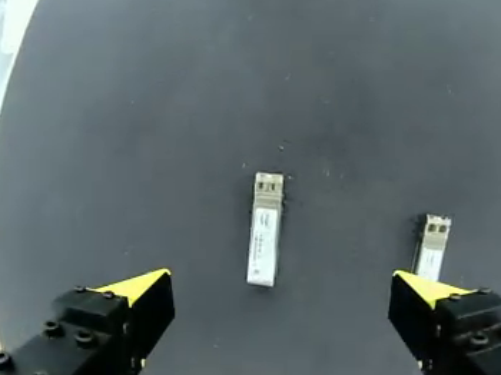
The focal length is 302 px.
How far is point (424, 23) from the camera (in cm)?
15.8
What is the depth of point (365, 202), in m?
0.151
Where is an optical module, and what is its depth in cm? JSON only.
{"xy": [265, 228], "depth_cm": 15.0}
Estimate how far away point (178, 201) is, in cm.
16.3
